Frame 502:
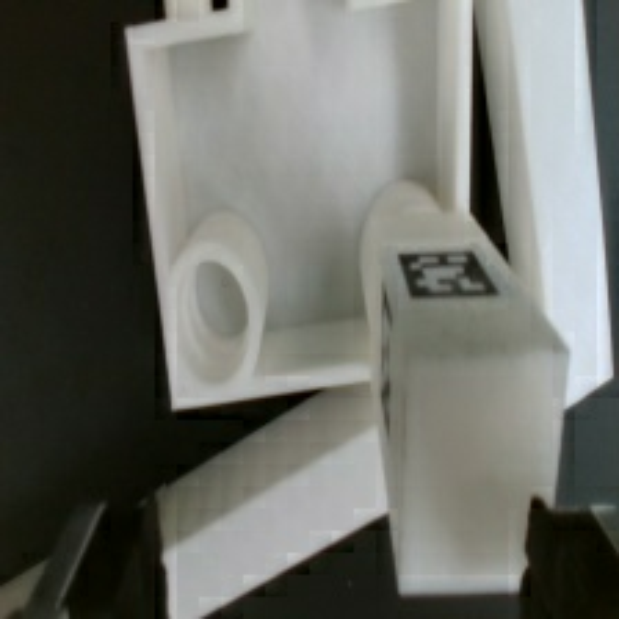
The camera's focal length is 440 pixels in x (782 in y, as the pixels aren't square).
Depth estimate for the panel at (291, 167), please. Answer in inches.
Depth: 6.4 in.

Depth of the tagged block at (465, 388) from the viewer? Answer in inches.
Close to 3.2 in.

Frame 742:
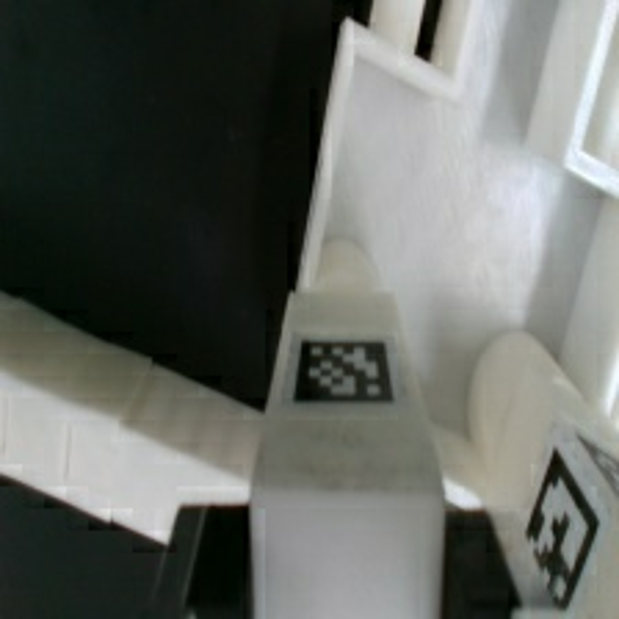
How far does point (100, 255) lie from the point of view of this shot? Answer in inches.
It's about 6.1 in away.

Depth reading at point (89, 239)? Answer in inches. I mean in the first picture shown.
Roughly 6.6 in.

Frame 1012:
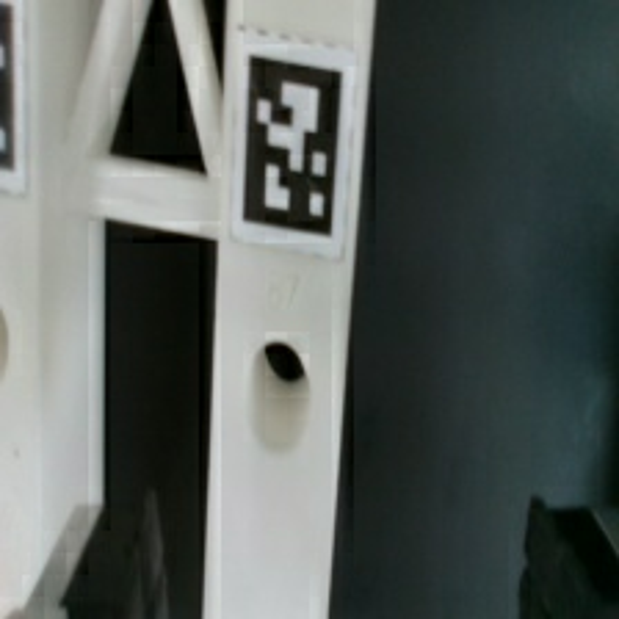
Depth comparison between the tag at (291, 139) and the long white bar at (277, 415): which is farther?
The long white bar is the more distant one.

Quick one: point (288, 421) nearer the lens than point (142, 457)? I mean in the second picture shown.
yep

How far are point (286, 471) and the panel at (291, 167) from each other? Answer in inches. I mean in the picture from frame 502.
Roughly 2.5 in in a straight line.

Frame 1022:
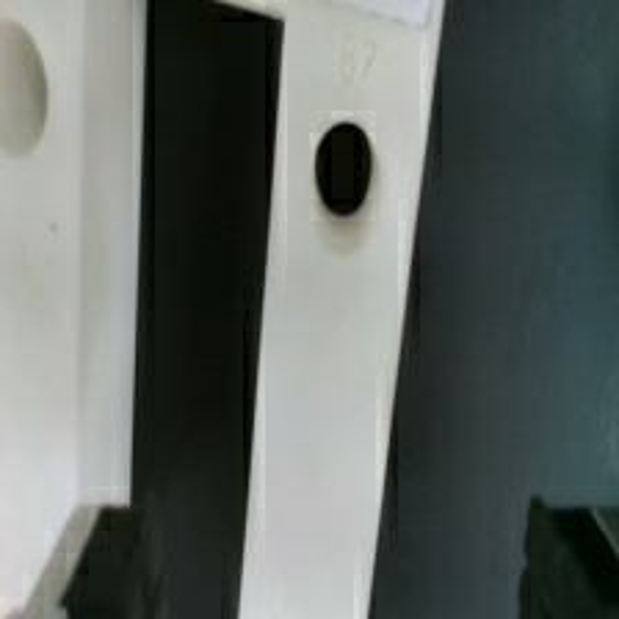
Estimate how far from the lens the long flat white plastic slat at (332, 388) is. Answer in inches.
Looks like 3.9 in.

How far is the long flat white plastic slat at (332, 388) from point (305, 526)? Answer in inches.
I get 0.8 in.

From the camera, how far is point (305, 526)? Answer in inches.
The depth is 4.1 in.

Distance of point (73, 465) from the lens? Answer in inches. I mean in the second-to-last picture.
About 4.8 in.

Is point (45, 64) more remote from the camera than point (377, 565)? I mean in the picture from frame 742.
yep

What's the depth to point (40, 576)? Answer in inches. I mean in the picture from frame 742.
It's roughly 7.1 in from the lens.

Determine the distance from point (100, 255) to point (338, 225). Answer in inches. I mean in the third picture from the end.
About 3.3 in, straight-line.

